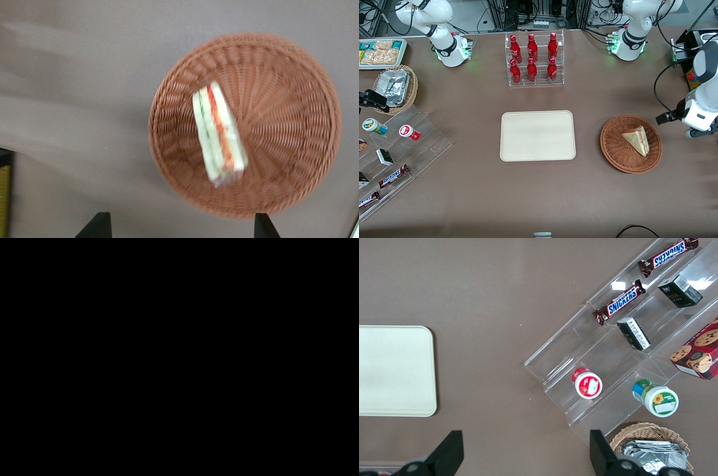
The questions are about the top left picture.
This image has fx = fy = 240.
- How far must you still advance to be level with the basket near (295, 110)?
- 249 millimetres ahead.
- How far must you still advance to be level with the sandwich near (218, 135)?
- 176 millimetres ahead.
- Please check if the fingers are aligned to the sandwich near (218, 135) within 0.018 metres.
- no
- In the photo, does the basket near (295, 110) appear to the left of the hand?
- no
